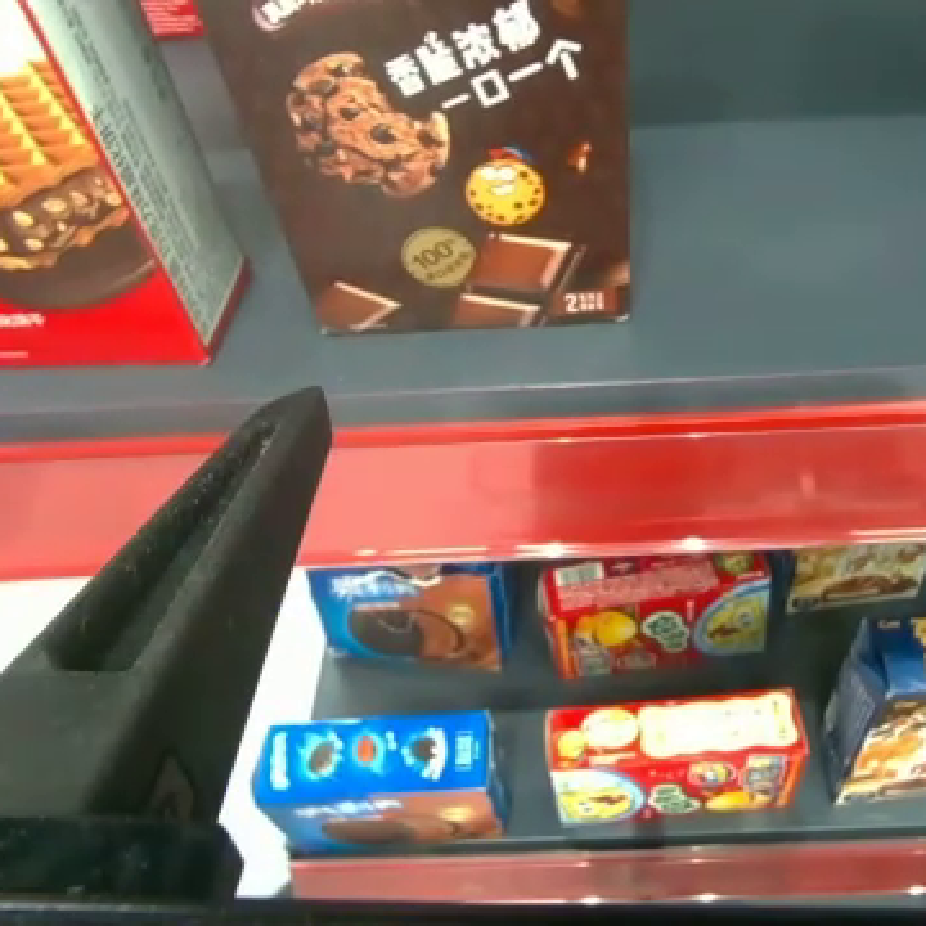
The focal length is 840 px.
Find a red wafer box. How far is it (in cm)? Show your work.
Location: (688, 757)
Endpoints: (551, 769), (807, 746)
Size in the image = sqrt((807 - 551)^2 + (769 - 746)^2) = 257 px
Actual size: about 13.9 cm
Distance from the camera = focal length * actual size / size in the image = 840 * 13.9 / 257 = 45.4 cm
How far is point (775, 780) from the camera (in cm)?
47.2
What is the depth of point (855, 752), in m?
0.454
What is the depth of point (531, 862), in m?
0.494
